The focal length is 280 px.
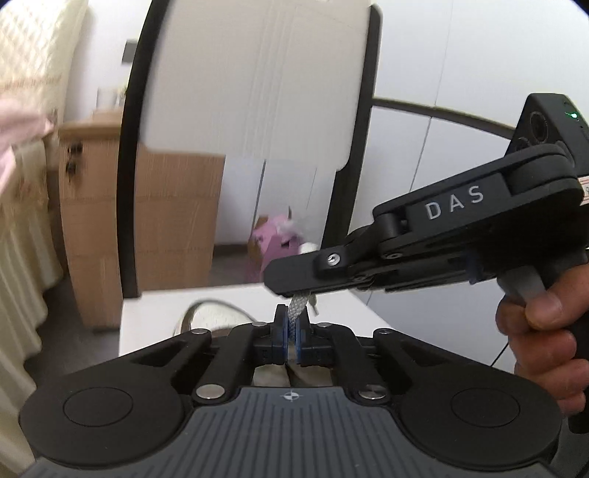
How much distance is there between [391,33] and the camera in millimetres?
533

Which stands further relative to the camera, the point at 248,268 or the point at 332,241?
the point at 248,268

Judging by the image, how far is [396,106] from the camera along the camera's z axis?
0.57 m

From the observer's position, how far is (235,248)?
1.28m

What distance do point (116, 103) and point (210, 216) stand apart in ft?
1.78

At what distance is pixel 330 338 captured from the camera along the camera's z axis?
0.10 meters

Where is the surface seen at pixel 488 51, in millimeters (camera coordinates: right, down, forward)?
(400, -395, 341)

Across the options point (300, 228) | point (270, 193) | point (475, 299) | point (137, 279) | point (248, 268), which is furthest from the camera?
point (270, 193)

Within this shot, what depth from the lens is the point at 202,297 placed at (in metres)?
0.35

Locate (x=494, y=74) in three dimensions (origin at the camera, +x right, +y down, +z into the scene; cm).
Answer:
(39.8, -33.7, 34.7)

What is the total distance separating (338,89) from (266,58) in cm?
11.9

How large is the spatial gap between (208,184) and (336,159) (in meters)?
0.36

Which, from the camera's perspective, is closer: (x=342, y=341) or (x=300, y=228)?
(x=342, y=341)

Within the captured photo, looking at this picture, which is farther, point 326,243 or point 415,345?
point 326,243

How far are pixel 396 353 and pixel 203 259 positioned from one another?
700 mm

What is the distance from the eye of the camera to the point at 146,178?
549 millimetres

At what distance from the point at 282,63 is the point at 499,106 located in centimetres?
41.0

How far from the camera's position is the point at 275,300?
380mm

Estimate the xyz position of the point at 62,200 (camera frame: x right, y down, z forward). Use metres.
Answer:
(-0.511, -0.103, 0.453)

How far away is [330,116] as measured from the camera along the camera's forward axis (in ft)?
1.20

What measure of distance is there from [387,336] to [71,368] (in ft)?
2.70

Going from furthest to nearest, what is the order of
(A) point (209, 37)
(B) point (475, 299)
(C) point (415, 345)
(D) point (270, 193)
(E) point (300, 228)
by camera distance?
(D) point (270, 193) → (E) point (300, 228) → (B) point (475, 299) → (A) point (209, 37) → (C) point (415, 345)

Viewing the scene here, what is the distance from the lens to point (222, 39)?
0.848 feet
